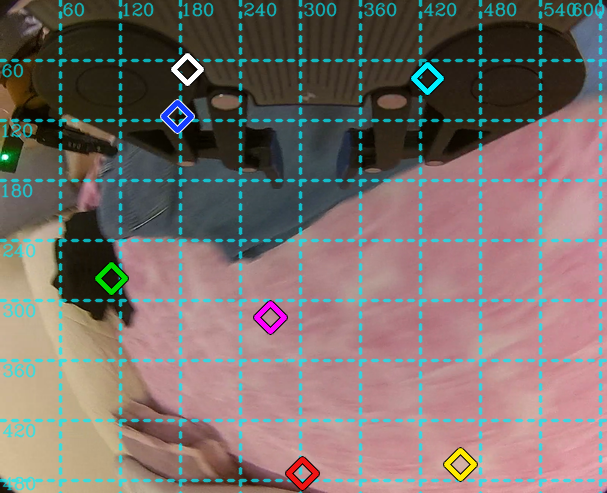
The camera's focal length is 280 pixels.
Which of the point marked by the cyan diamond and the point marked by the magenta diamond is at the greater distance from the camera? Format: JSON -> {"estimate": "point marked by the magenta diamond"}
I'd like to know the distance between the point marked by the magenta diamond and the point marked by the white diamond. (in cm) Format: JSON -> {"estimate_cm": 32.1}
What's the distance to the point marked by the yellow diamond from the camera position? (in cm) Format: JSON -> {"estimate_cm": 24.8}
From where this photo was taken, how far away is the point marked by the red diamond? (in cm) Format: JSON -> {"estimate_cm": 43.1}
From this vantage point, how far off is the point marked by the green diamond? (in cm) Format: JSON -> {"estimate_cm": 60.0}
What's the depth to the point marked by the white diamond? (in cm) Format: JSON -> {"estimate_cm": 4.7}
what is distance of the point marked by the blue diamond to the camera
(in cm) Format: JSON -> {"estimate_cm": 6.5}
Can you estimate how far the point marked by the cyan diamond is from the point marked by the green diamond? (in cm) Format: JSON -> {"estimate_cm": 78.0}
